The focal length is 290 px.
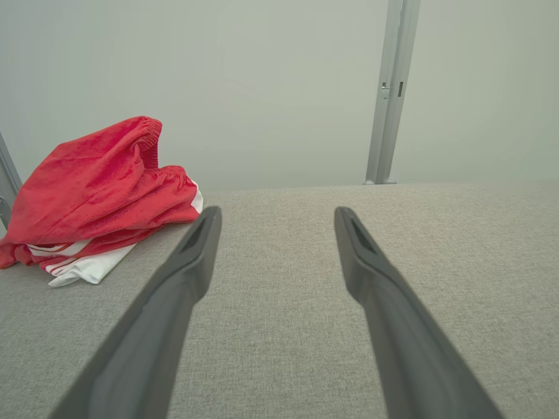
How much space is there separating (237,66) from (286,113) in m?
0.159

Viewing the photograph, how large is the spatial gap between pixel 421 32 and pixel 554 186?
0.427 meters

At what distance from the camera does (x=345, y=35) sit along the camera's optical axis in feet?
2.065

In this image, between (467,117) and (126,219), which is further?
(467,117)

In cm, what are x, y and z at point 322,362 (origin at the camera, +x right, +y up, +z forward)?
(3.2, -11.4, 21.6)

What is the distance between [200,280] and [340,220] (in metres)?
0.051

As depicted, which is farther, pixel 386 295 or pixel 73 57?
pixel 73 57

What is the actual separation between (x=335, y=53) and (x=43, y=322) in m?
0.703

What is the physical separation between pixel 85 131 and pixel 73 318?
0.606 meters

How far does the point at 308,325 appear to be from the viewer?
242 mm

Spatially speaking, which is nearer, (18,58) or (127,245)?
(127,245)

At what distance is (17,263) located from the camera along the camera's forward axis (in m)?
0.327

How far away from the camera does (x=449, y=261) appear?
304mm

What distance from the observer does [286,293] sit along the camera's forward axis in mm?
270

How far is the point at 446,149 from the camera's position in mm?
791

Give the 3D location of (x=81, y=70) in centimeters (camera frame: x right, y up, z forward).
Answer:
(-45.7, 32.2, 61.7)

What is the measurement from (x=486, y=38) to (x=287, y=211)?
0.677 meters

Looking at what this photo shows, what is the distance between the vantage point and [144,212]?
0.313 metres

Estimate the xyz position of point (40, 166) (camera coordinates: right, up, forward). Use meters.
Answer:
(-0.259, 0.046, 0.292)

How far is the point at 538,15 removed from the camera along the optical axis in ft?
2.092

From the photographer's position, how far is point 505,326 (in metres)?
0.238

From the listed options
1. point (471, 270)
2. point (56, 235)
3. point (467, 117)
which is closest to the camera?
point (56, 235)

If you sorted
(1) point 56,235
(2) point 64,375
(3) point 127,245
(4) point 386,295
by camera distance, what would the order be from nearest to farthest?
(4) point 386,295, (2) point 64,375, (1) point 56,235, (3) point 127,245
